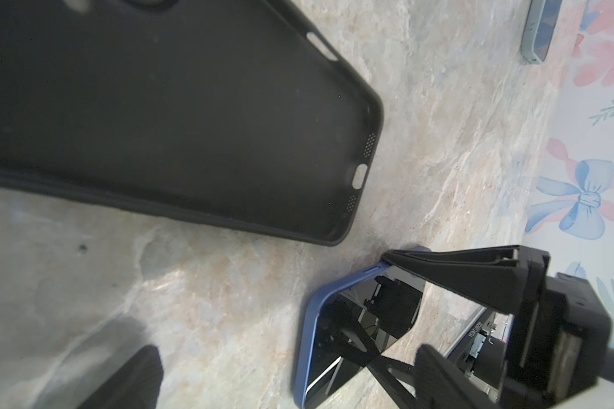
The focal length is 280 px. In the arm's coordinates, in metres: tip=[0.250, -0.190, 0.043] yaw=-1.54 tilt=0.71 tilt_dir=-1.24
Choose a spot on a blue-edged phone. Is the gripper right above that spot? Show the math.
Blue-edged phone: pixel (380, 293)
Going straight down, the gripper lands at: (232, 307)
Gap right in the picture ≈ 0.108 m
Gap up in the picture ≈ -0.036 m (as if seen from straight overhead; perspective puts the point's pixel above the landing spot)
Picture right, in the arm's axes = (cos(yaw), sin(yaw)) = (cos(-1.54), sin(-1.54)) = (0.031, -1.000)
Picture up, in the arm's axes = (-sin(yaw), cos(yaw)) = (1.000, 0.031)
Move = gap right × picture right + gap up × picture up = 0.108 × (0.031, -1.000) + (-0.036) × (1.000, 0.031) = (-0.033, -0.109) m
New position = tip + move = (0.250, -0.190) + (-0.033, -0.109) = (0.217, -0.299) m
Length of the move = √((-0.033)² + (-0.109)²) = 0.114 m
Lined up (within 0.02 m)? 0.114 ≥ 0.02, so no
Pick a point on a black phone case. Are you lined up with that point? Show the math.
Black phone case: pixel (172, 104)
Going straight down, the gripper lands at: (232, 307)
Gap right in the picture ≈ -0.018 m
Gap up in the picture ≈ 0.077 m
Picture right, in the arm's axes = (cos(yaw), sin(yaw)) = (cos(-1.54), sin(-1.54)) = (0.031, -1.000)
Picture up, in the arm's axes = (-sin(yaw), cos(yaw)) = (1.000, 0.031)
Move = gap right × picture right + gap up × picture up = -0.018 × (0.031, -1.000) + 0.077 × (1.000, 0.031) = (0.076, 0.020) m
New position = tip + move = (0.250, -0.190) + (0.076, 0.020) = (0.326, -0.170) m
Length of the move = √(0.076² + 0.020²) = 0.079 m
Lined up (within 0.02 m)? 0.079 ≥ 0.02, so no
